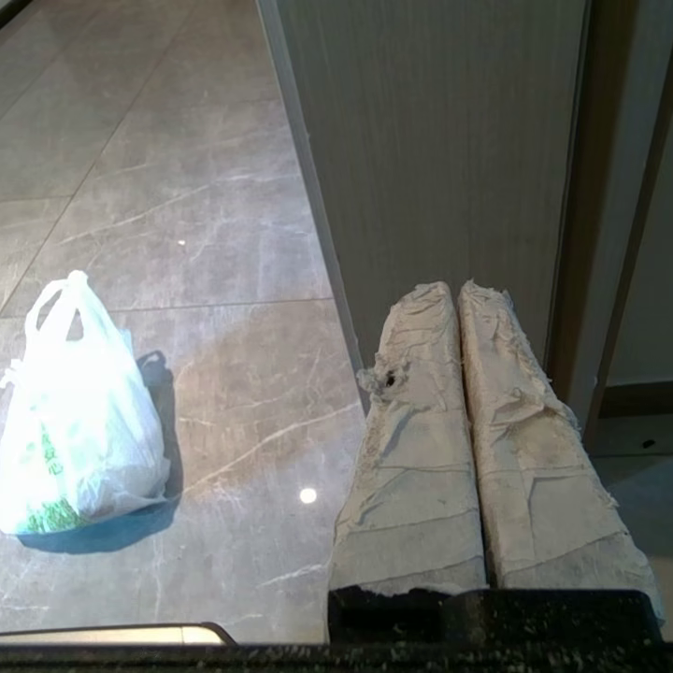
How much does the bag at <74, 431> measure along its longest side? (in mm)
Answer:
355 millimetres
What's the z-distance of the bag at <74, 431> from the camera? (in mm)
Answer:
774 millimetres
